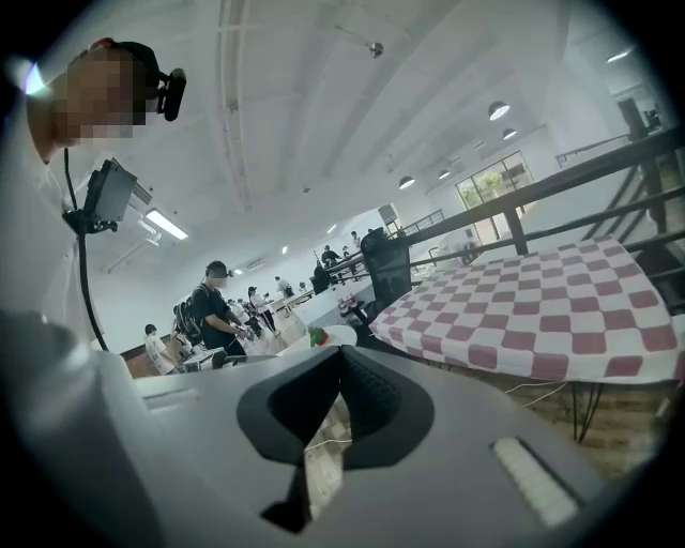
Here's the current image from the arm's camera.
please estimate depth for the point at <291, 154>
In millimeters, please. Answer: Around 3140 millimeters.
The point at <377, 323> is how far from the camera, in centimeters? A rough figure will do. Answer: Around 85 centimeters.
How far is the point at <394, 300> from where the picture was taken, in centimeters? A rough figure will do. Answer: Around 136 centimeters.
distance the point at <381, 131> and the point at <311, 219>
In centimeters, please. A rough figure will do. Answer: Around 332 centimeters.
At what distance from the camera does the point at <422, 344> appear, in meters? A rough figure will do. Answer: Around 0.56 meters.
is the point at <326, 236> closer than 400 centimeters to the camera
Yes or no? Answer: No.
